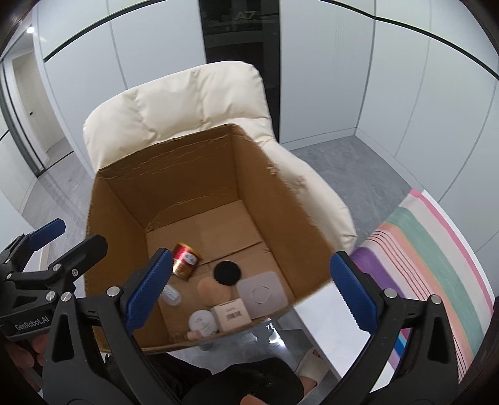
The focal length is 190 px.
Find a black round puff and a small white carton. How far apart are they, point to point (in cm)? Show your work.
Black round puff: pixel (227, 273), depth ≈ 33.8 cm
Small white carton: pixel (230, 314), depth ≈ 26.6 cm
Gap across the image ≈ 4.7 cm
Depth gap = 33.8 - 26.6 = 7.2 cm
Straight-line distance = √(gap across the image² + depth gap²) = √(4.7² + 7.2²) = 8.6 cm
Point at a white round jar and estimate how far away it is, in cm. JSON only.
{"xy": [203, 322], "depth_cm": 28.3}
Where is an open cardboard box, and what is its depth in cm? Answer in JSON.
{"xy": [287, 199], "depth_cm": 23.2}
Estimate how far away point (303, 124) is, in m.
1.141
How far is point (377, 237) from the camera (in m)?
0.348
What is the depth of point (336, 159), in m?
1.189
